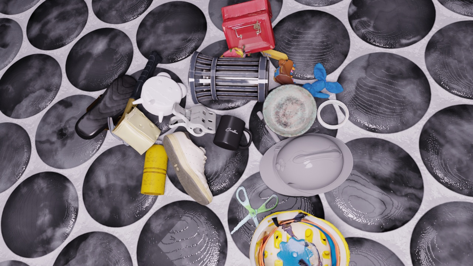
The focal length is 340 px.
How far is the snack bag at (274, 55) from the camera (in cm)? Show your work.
Opposite edges: (261, 51), (288, 59)
Physical size across the view: about 9.2 cm
Apparent size = sqrt((288 - 261)^2 + (59 - 51)^2) = 28 px
Distance from the camera = focal length * physical size / apparent size = 340 * 9.2 / 28 = 111.7 cm
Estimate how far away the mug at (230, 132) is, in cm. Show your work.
Opposite edges: (213, 139), (252, 139)
Physical size across the view: about 11.9 cm
Apparent size = 252 - 213 = 39 px
Distance from the camera = focal length * physical size / apparent size = 340 * 11.9 / 39 = 103.7 cm
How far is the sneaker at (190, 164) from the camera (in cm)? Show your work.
Opposite edges: (174, 132), (209, 203)
Physical size across the view: about 24.0 cm
Apparent size = sqrt((209 - 174)^2 + (203 - 132)^2) = 79 px
Distance from the camera = focal length * physical size / apparent size = 340 * 24.0 / 79 = 103.3 cm
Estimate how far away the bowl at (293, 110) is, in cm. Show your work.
Opposite edges: (262, 110), (317, 110)
Physical size across the view: about 16.3 cm
Apparent size = 317 - 262 = 55 px
Distance from the camera = focal length * physical size / apparent size = 340 * 16.3 / 55 = 100.8 cm
